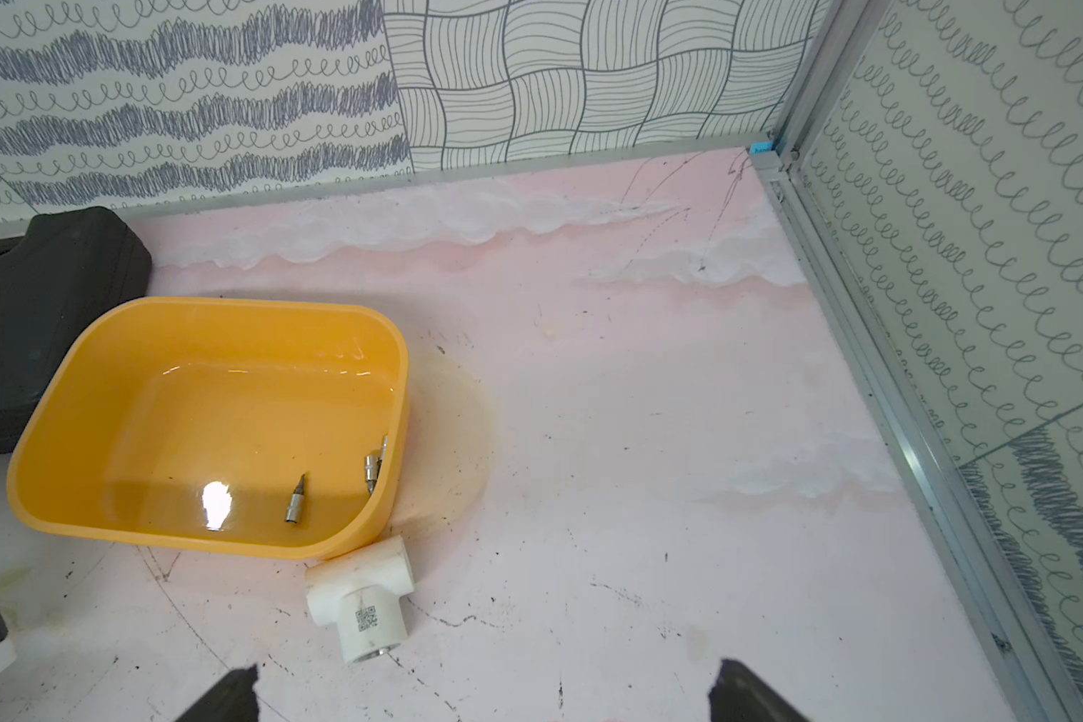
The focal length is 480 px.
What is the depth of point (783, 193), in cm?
47.1
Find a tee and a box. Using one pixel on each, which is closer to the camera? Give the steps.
Tee: at (364, 598), depth: about 27.7 cm
Box: at (214, 412), depth: about 37.8 cm
Compare the depths: 27.7 < 37.8
Closer: tee
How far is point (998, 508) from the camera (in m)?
0.338
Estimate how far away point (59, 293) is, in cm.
36.0
